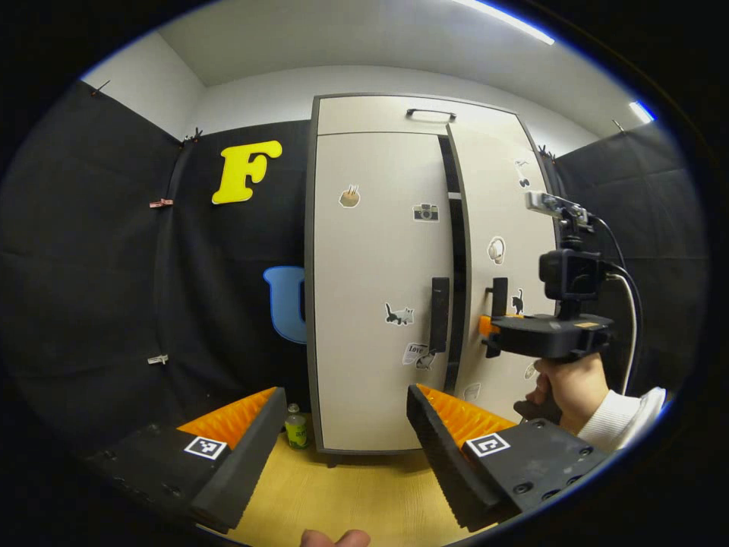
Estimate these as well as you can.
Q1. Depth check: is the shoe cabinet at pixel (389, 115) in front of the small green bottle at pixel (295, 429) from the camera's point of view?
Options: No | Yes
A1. Yes

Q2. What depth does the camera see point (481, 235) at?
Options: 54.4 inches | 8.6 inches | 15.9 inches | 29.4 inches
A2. 15.9 inches

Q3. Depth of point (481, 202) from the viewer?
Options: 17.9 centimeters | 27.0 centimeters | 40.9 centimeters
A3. 40.9 centimeters

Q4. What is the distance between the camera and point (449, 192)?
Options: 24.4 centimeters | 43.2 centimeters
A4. 43.2 centimeters

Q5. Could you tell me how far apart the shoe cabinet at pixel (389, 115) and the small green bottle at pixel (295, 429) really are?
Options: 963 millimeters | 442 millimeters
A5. 963 millimeters

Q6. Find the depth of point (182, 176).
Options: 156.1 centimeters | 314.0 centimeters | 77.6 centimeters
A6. 77.6 centimeters

